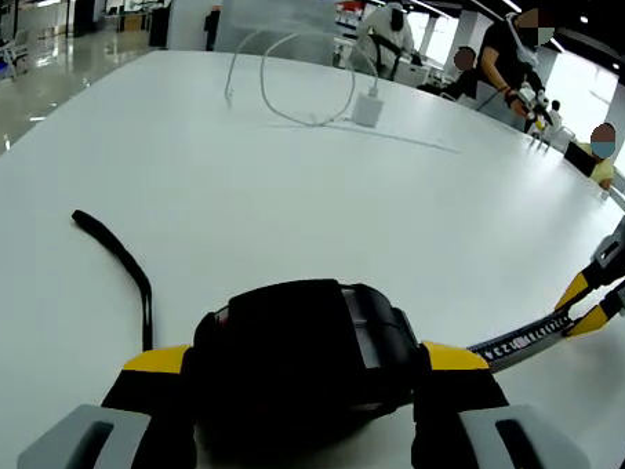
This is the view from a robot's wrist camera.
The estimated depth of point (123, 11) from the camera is 339.1 centimetres.
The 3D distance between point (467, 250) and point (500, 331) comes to 10.2 centimetres.
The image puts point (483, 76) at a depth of 117.7 centimetres.
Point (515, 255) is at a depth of 29.2 centimetres.
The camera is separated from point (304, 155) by 35.0 centimetres.
